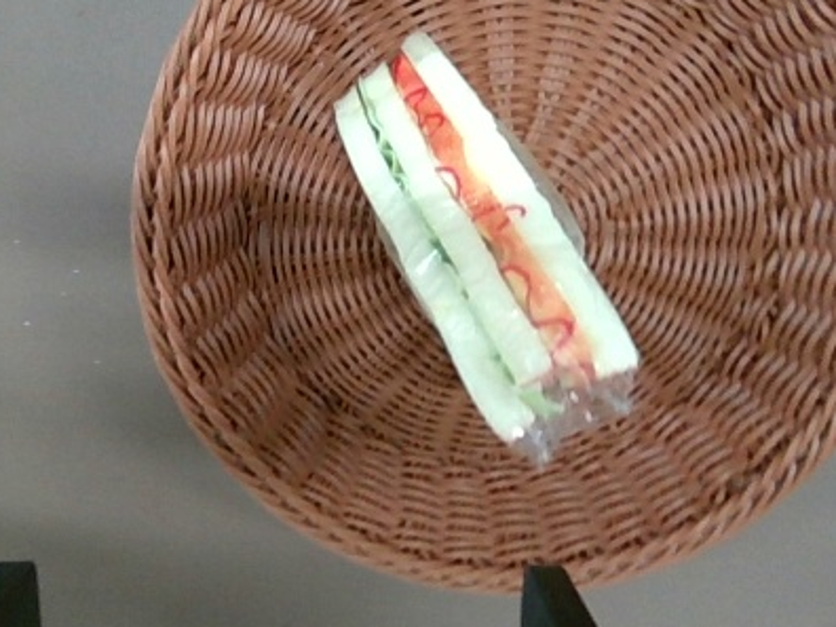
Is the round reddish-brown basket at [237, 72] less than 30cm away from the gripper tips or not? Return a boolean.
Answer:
True
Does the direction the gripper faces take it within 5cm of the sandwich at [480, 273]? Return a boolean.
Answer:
False
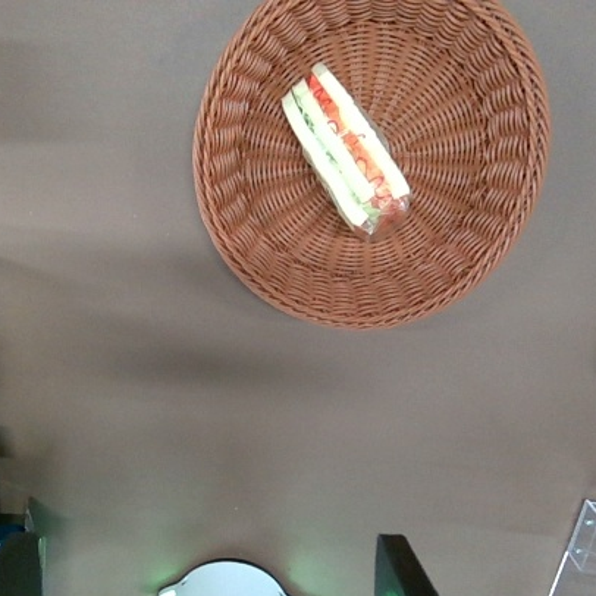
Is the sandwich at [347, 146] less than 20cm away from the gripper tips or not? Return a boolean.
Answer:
False
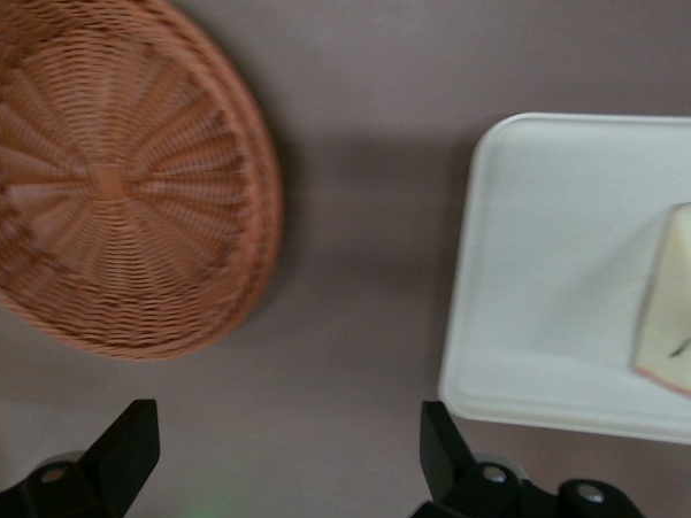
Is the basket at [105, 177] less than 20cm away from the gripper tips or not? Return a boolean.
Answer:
False
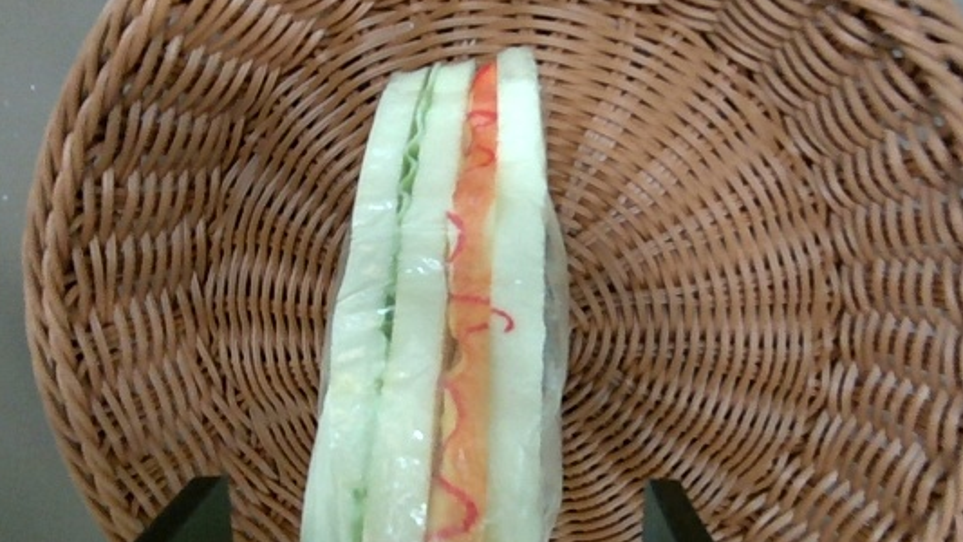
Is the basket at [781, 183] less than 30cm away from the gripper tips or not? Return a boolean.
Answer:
True
